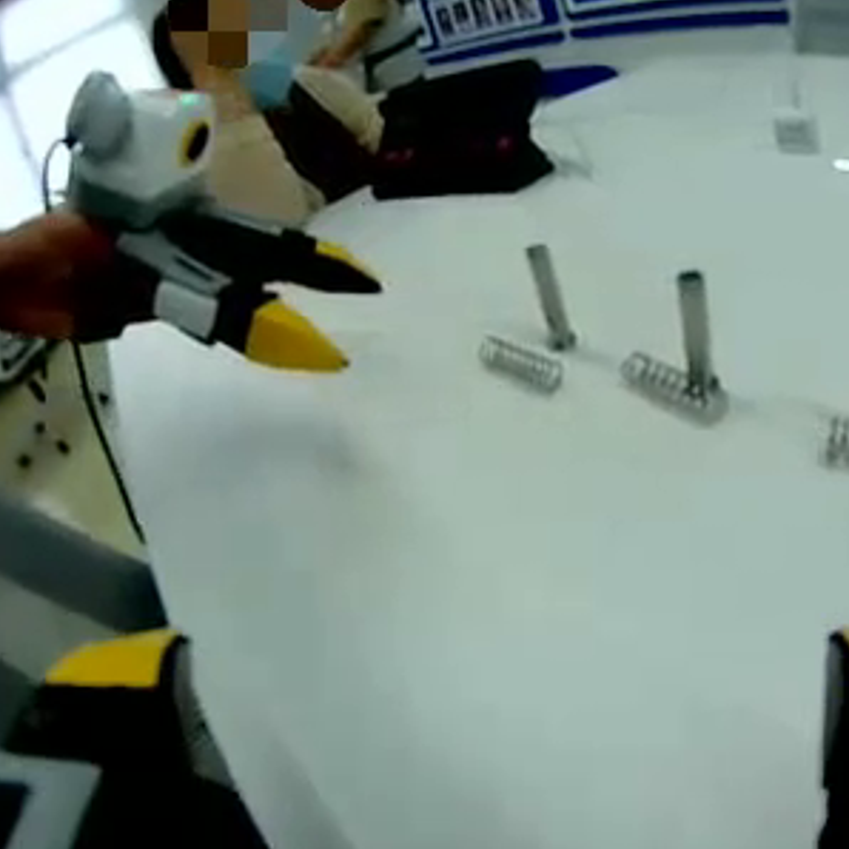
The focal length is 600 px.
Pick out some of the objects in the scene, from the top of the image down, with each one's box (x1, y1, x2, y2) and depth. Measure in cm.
1. black bag: [373, 60, 553, 199]; 61.6 cm
2. metal spring: [479, 336, 564, 393]; 30.0 cm
3. metal spring: [621, 353, 726, 422]; 26.3 cm

